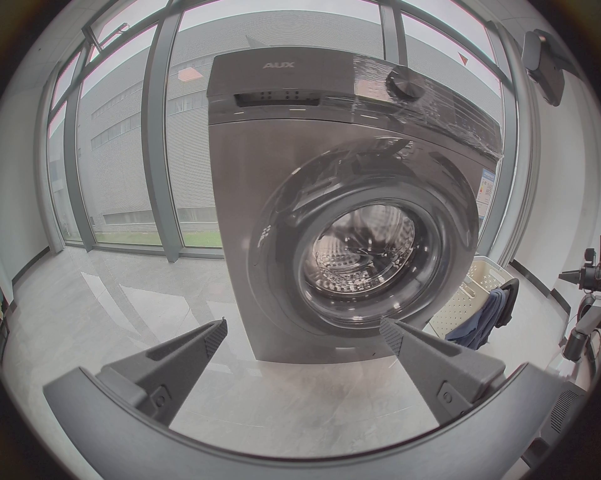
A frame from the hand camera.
So which is further, the spot at pixel (286, 127) or the spot at pixel (289, 387)?
the spot at pixel (289, 387)
nearer the camera? the spot at pixel (369, 290) or the spot at pixel (254, 108)
the spot at pixel (254, 108)
What's the camera's distance to the spot at pixel (205, 203)? A rough figure will do.
roughly 99 cm
Of the spot at pixel (299, 288) and the spot at pixel (387, 348), which lies nearer to the camera?
the spot at pixel (299, 288)
